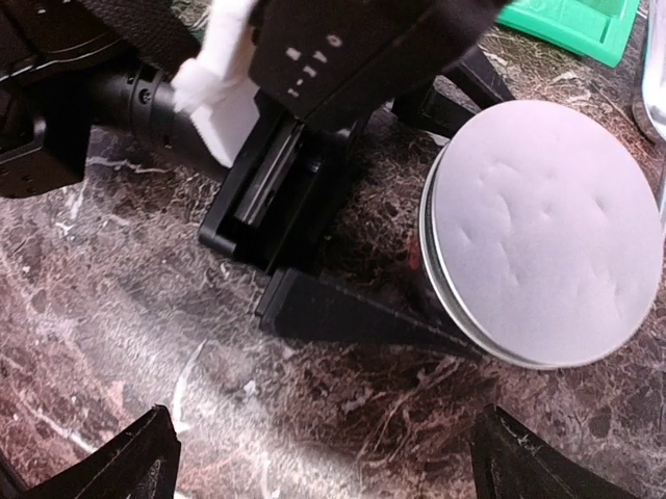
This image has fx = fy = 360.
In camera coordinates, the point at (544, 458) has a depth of 60 mm.
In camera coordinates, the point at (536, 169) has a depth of 88 mm.
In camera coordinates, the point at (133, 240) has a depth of 178 mm.
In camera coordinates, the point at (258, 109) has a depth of 102 mm.
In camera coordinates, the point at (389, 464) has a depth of 140 mm.
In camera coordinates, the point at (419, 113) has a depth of 152 mm.
